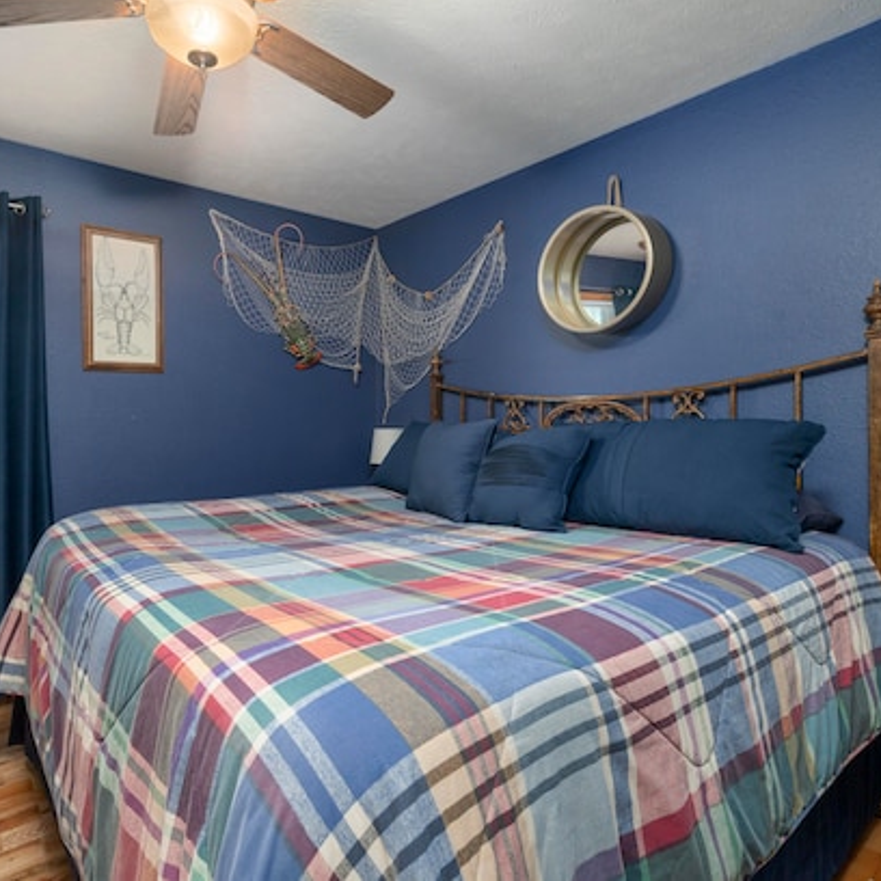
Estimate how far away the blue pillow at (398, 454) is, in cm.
288.0
